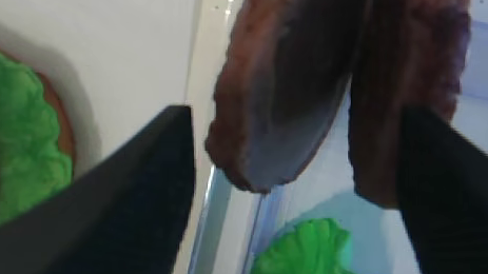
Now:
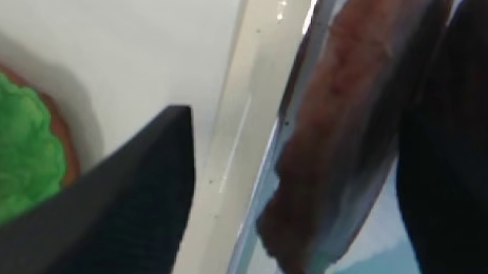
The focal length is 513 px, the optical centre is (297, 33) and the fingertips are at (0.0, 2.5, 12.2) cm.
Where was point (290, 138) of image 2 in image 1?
[221, 71]
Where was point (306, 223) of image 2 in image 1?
[237, 133]
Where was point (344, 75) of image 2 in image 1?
[254, 16]
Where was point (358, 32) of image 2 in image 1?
out of view
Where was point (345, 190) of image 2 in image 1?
[267, 106]
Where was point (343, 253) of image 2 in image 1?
[292, 179]
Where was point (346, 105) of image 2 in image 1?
[257, 38]
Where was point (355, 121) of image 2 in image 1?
[265, 49]
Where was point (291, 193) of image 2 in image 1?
[224, 111]
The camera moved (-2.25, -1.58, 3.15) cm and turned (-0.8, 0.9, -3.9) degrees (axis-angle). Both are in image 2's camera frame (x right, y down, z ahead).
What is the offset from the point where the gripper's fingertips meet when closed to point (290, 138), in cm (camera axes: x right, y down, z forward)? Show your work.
Match in image 1: (221, 71)
Lens distortion: small
With the camera's turn undone = (221, 71) rotated by (0.8, -0.9, 3.9) degrees = (211, 58)
Disparity in y = 58 - 138 = -80 px
Pixels from centre = 58 - 33 = 25 px
Depth = (focal length · move down - pixels from centre · move ahead) / disparity = (513 · (-1.58) - 25 · 3.15) / (-80) = (-810.54 - 78.75) / (-80) = -889.29 / (-80) = 11.1 cm
Right of the camera = (x - centre x) · depth / focal length = (290 - 297) · 11.1 / 513 = -0.2 cm
Down from the camera = (y - centre y) · depth / focal length = (138 - 33) · 11.1 / 513 = 2.3 cm
From the fingertips = (right, down, depth) - fingertips = (-0.2, 2.3, 11.1) - (0.0, 2.5, 12.2) = (-0.2, -0.2, -1.1) cm
If I closed now, would that point be between the fingertips? yes
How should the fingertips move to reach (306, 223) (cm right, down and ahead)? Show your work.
Match in image 1: (237, 133)
Lens distortion: small
With the camera's turn undone = (237, 133) rotated by (0.8, -0.9, 3.9) degrees = (223, 121)
Disparity in y = 121 - 223 = -102 px
Pixels from centre = 121 - 33 = 88 px
Depth = (focal length · move down - pixels from centre · move ahead) / disparity = (513 · (-1.58) - 88 · 3.15) / (-102) = (-810.54 - 277.2) / (-102) = -1087.74 / (-102) = 10.7 cm
Right of the camera = (x - centre x) · depth / focal length = (306 - 297) · 10.7 / 513 = 0.2 cm
Down from the camera = (y - centre y) · depth / focal length = (223 - 33) · 10.7 / 513 = 4.0 cm
From the fingertips = (right, down, depth) - fingertips = (0.2, 4.0, 10.7) - (0.0, 2.5, 12.2) = (0.2, 1.5, -1.5) cm
If I closed now, would that point be between the fingertips? yes
